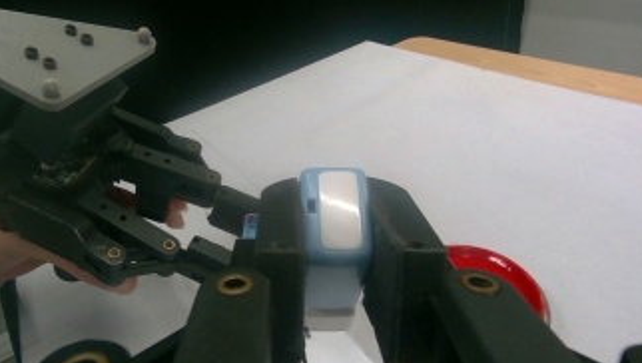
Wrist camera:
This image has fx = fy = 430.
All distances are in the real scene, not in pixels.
Measured point to point, the point at column 531, row 282 and the point at column 234, row 220 are 15.8 centimeters apart.
The distance between the lens and the point at column 531, row 282 is 23.2 centimeters.
The distance from the camera to the point at column 615, row 360 is 20.8 centimeters.
The segment joining the point at column 156, row 318 and the point at column 615, row 360 has a length of 24.8 centimeters.
